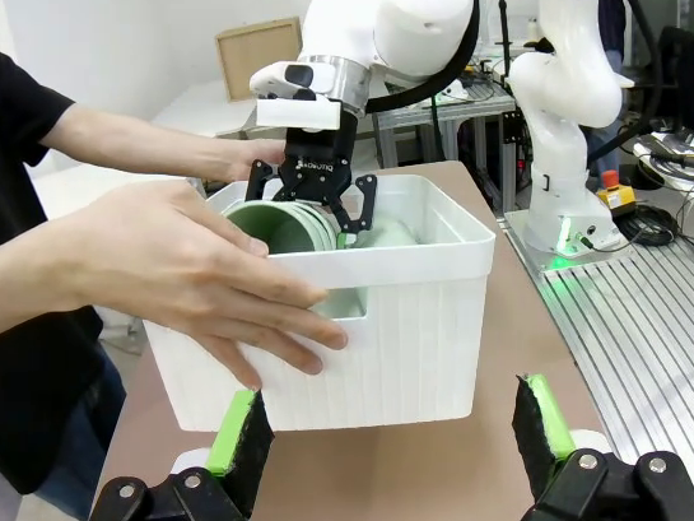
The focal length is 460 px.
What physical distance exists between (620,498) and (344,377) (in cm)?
24.4

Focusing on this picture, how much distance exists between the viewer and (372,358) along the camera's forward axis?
30.8cm

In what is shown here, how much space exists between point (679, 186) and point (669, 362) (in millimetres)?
486

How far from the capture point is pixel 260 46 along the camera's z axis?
81.55 inches

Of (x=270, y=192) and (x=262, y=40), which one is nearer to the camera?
(x=270, y=192)

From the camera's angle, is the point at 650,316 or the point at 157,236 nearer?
the point at 157,236

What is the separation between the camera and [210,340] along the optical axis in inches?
10.29

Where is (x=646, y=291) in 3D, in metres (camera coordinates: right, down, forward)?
(0.588, 0.061, 0.775)

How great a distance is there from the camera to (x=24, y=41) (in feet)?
4.540

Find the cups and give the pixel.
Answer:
(280,227)

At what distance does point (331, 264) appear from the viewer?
0.902 feet

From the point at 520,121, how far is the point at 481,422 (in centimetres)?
175.4

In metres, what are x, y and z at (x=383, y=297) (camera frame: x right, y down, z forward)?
(0.023, 0.023, 0.288)

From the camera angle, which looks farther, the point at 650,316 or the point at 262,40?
the point at 262,40

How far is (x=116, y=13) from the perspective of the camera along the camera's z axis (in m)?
2.183

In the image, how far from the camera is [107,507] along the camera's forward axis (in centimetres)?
8.0

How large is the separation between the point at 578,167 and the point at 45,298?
34.74 inches

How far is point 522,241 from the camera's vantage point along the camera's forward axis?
955 millimetres
